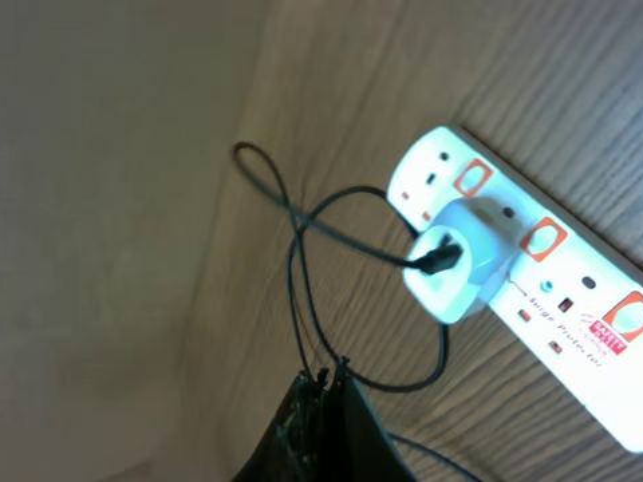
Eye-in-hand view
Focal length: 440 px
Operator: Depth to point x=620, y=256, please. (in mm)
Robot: 217 millimeters
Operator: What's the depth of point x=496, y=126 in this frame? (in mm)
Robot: 267 millimeters
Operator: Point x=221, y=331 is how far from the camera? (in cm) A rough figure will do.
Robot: 66 centimeters
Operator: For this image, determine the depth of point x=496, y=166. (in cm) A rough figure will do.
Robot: 25 centimeters
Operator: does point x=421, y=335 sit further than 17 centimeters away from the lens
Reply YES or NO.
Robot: YES
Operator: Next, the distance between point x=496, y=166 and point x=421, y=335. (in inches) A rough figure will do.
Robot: 6 inches
